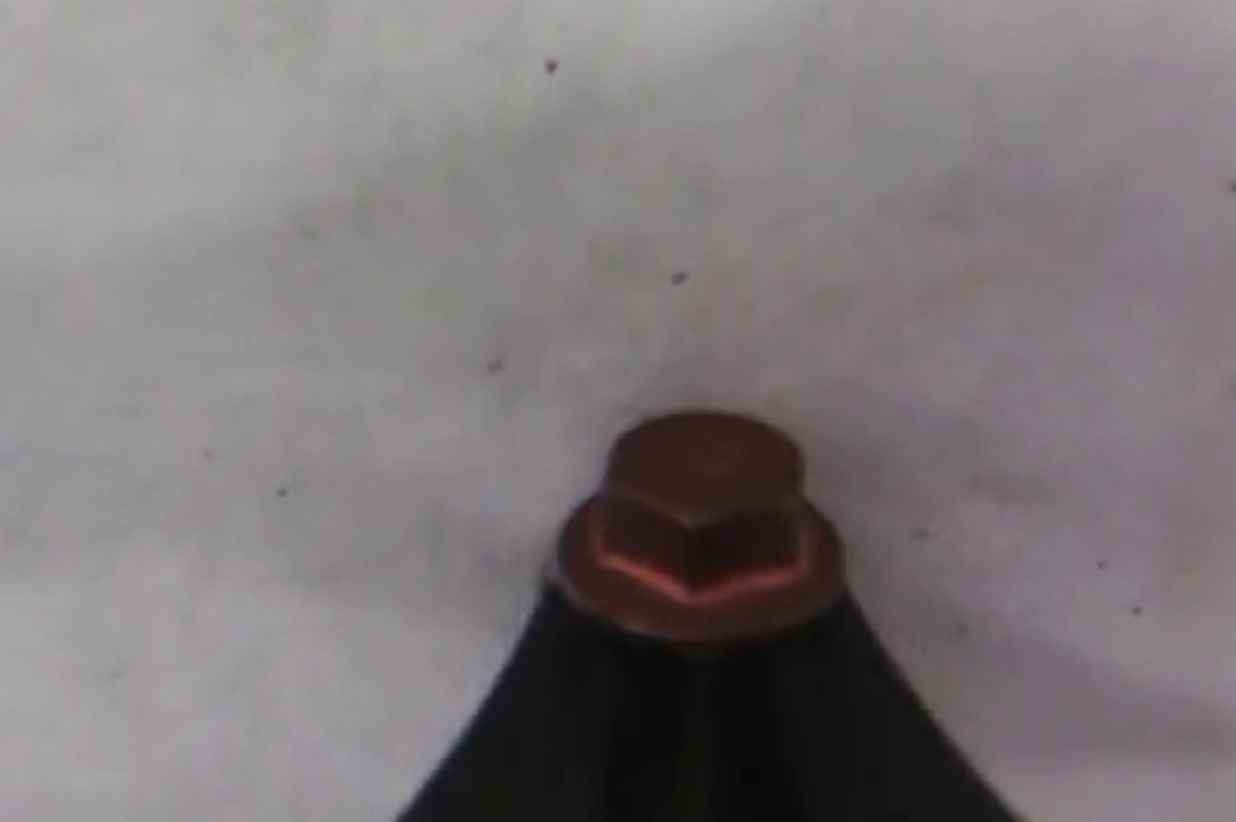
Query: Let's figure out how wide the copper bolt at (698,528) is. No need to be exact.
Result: Approximately 2cm.
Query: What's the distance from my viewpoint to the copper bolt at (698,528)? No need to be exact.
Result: Approximately 11cm.
